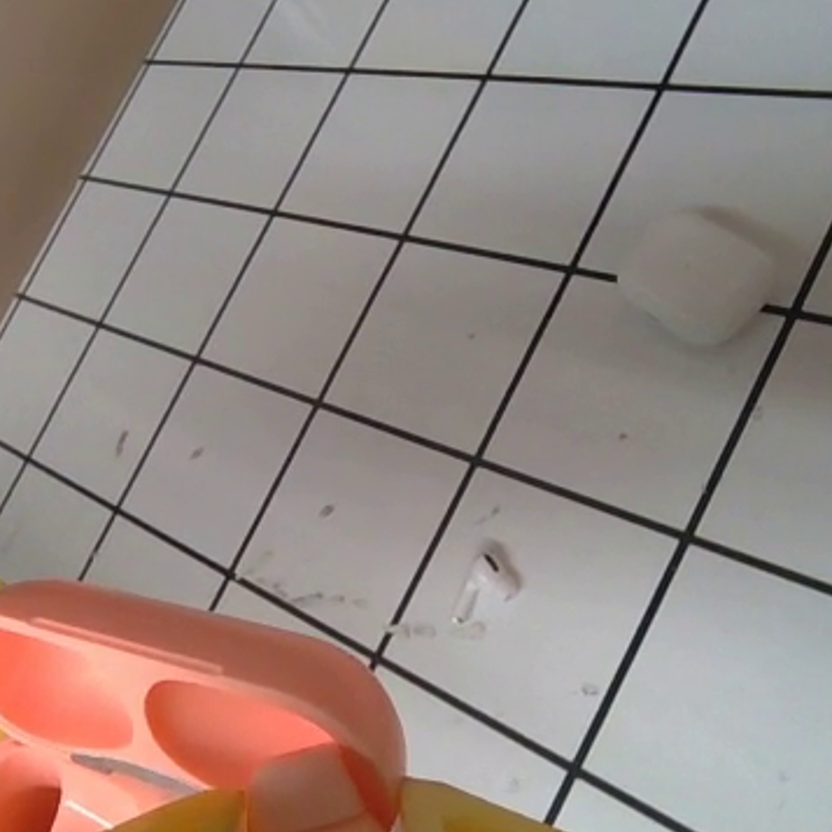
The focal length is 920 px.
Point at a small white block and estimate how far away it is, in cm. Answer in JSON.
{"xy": [697, 276], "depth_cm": 37.5}
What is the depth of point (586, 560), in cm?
37.8
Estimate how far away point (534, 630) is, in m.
0.38
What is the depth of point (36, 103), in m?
0.72
